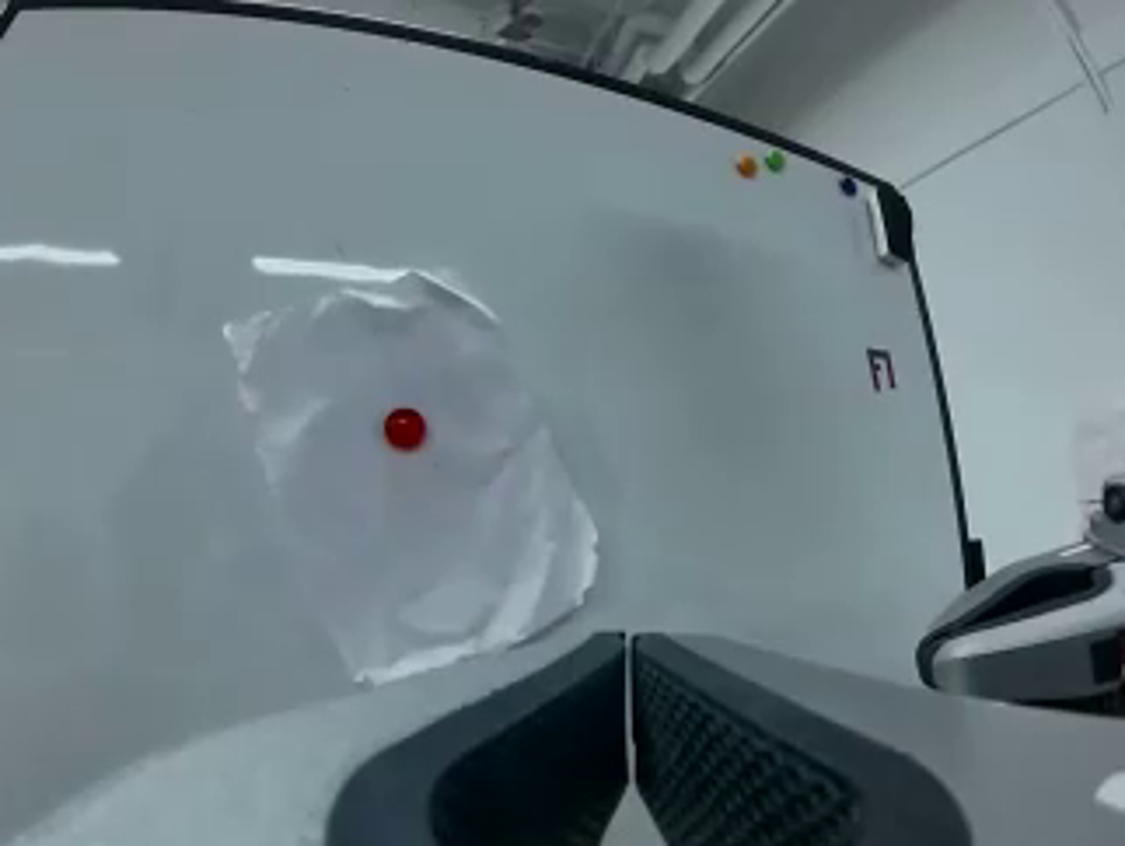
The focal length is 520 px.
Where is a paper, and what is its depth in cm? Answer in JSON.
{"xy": [410, 477], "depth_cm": 37.6}
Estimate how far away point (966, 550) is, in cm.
66.2
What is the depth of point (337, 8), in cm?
201.8
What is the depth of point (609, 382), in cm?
47.5
